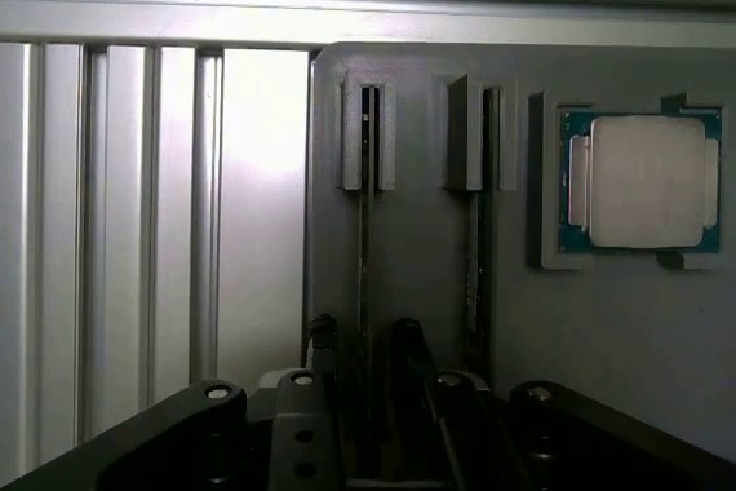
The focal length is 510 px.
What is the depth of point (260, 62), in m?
0.176
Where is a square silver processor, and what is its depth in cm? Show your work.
Location: (646, 171)
Edges: (570, 181), (717, 181)
Size in pixels = 717 - 570 = 147 px
Real size ≈ 4.8 cm
Distance = focal length * real size / size in pixels = 510 * 4.8 / 147 = 16.7 cm
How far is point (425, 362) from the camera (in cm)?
12.4
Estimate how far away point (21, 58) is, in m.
0.173
